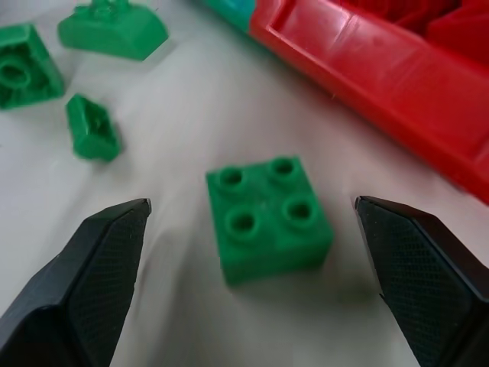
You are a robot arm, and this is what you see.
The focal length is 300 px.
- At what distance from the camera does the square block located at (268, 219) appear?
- It's 3.4 in away.
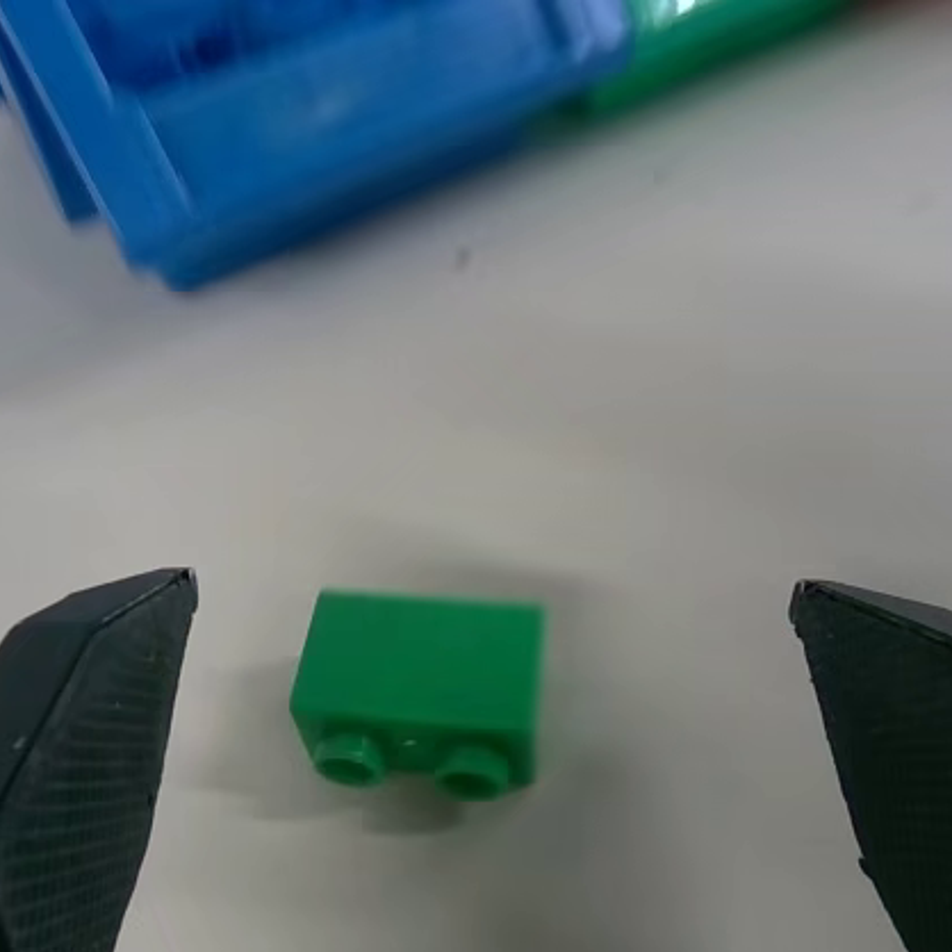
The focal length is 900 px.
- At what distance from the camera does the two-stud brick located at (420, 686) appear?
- It's 4.3 in away.
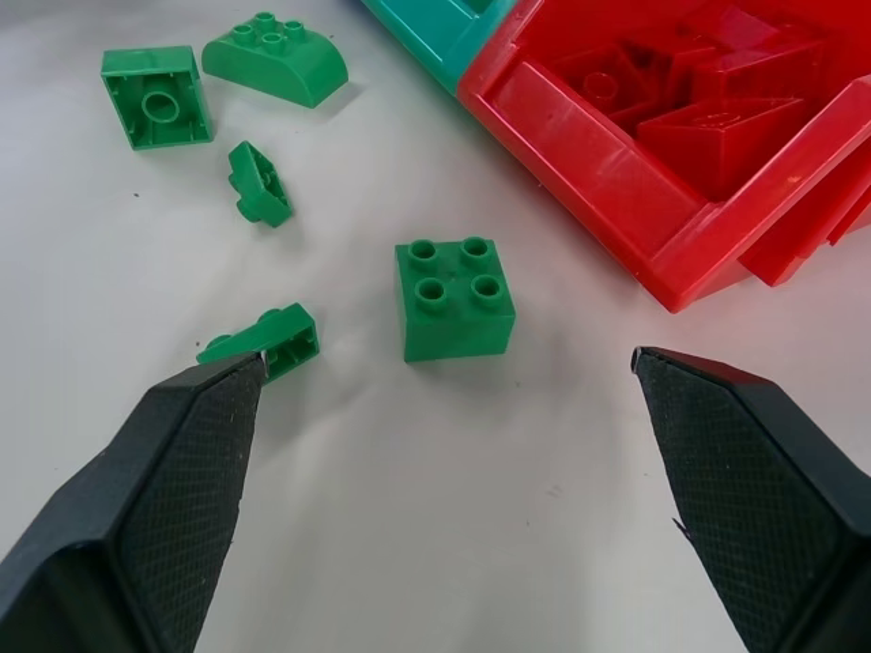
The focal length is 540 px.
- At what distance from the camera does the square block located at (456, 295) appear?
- It's 6.0 in away.
